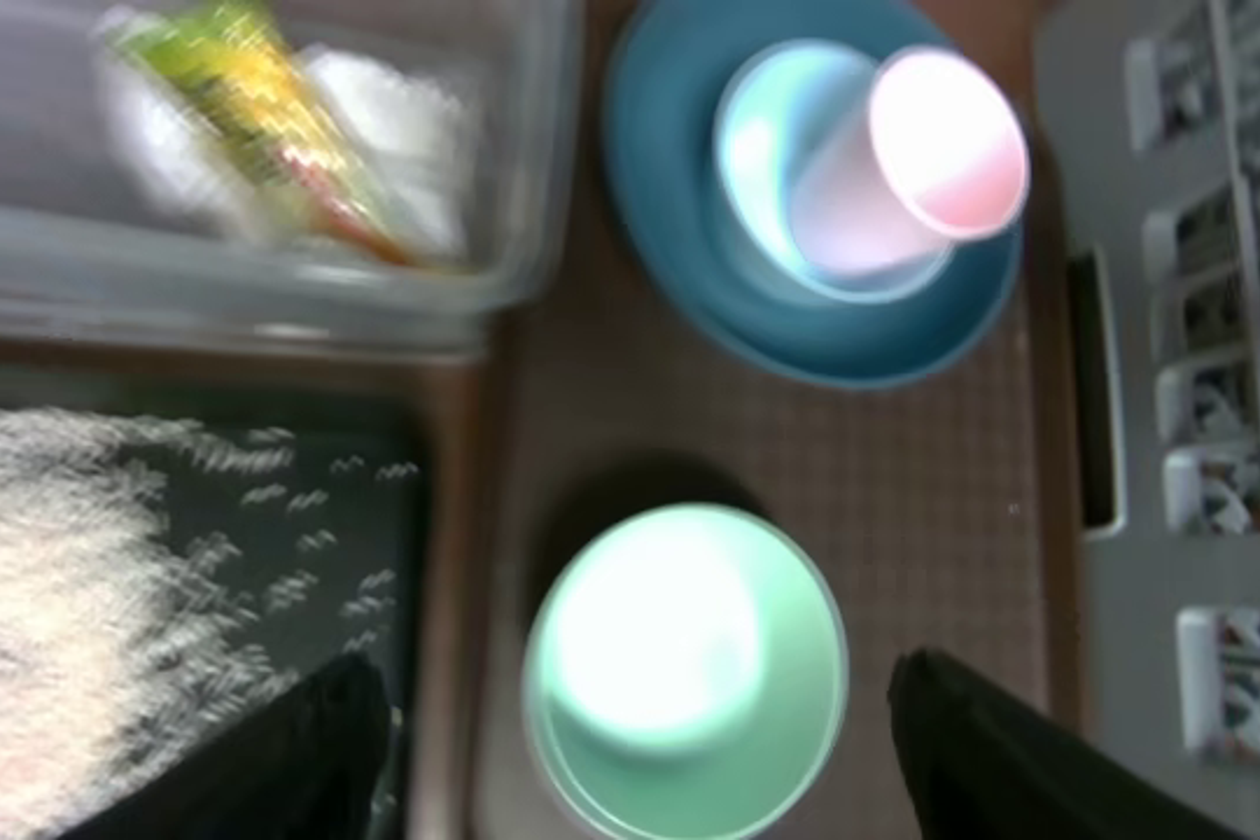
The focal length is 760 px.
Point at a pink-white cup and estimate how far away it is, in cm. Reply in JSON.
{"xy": [915, 152], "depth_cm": 31.5}
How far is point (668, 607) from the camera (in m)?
0.32
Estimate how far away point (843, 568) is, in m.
0.35
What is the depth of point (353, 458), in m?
0.29
